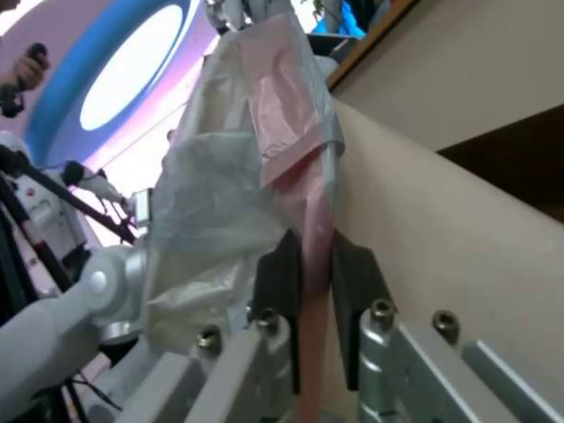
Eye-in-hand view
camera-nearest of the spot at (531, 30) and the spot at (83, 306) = The spot at (531, 30).
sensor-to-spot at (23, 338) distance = 15.0 inches.
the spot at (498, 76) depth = 13.8 inches.
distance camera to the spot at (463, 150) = 18.8 inches.
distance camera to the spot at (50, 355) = 15.3 inches.
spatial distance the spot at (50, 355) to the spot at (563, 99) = 25.1 inches.
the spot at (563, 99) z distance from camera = 12.4 inches.
